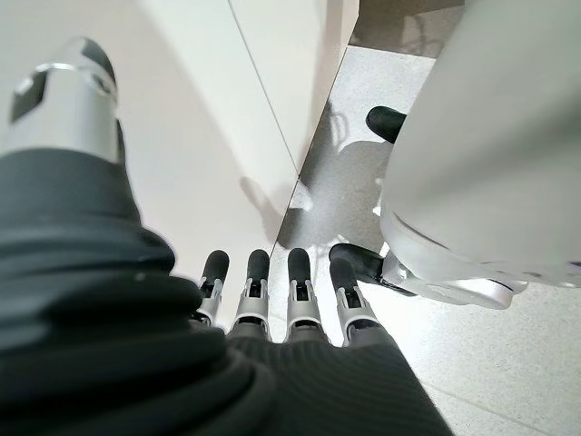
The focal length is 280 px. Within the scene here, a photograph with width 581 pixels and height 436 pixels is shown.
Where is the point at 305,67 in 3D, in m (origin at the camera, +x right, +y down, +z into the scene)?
(0.051, -0.205, 0.438)

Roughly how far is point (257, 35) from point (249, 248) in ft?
0.956

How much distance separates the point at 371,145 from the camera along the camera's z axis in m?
0.658

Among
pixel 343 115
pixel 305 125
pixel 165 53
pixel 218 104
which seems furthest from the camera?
pixel 343 115

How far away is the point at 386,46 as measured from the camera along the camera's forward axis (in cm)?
70.4

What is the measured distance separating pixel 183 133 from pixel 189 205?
68 mm

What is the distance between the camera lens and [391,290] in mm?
593

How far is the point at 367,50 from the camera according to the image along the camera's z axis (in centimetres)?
71.0

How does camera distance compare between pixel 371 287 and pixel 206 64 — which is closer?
pixel 206 64

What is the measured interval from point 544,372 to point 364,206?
16.68 inches

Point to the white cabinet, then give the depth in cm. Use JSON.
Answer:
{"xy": [191, 137], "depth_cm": 23.6}

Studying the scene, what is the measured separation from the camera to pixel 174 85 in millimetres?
203

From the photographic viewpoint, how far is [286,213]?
65.4 cm

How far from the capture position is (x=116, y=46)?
157 millimetres

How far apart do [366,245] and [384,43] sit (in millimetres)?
493

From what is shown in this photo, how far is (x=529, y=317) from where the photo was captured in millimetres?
548

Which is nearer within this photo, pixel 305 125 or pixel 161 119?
pixel 161 119

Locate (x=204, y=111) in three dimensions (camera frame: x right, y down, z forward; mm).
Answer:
(-57, -77, 243)
